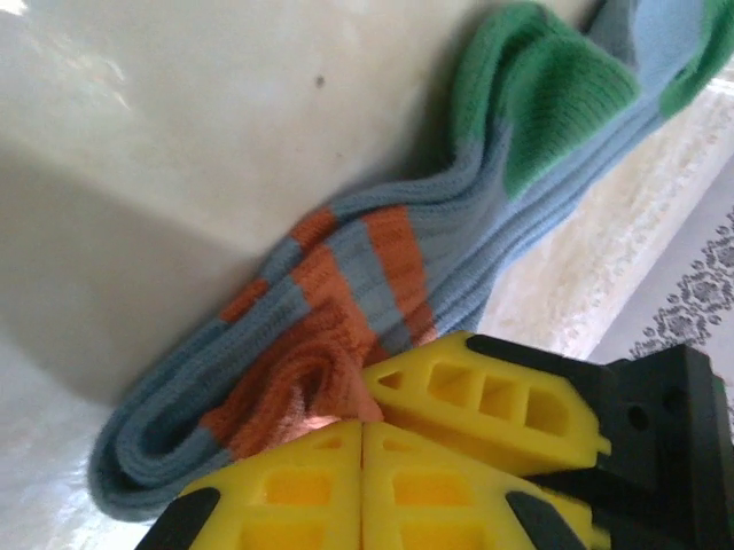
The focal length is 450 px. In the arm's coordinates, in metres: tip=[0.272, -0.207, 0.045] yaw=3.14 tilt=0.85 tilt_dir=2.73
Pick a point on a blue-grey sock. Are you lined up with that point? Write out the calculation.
Blue-grey sock: at (390, 264)
Spot straight below the gripper: (271, 358)
Gap right in the picture: about 0.030 m
Gap up in the picture: about 0.019 m
Picture right, in the arm's axes = (cos(yaw), sin(yaw)) = (cos(3.14), sin(3.14)) = (-1.000, 0.002)
Picture up, in the arm's axes = (-sin(yaw), cos(yaw)) = (-0.002, -1.000)
Move = gap right * picture right + gap up * picture up = 0.030 * (-1.000, 0.002) + 0.019 * (-0.002, -1.000) = (-0.030, -0.019) m
Goal = tip + move = (0.272, -0.207) + (-0.030, -0.019) = (0.242, -0.226) m
Distance to move = sqrt((-0.030)^2 + (-0.019)^2) = 0.036 m
Lined up (within 0.02 m)? 0.036 >= 0.02, so no
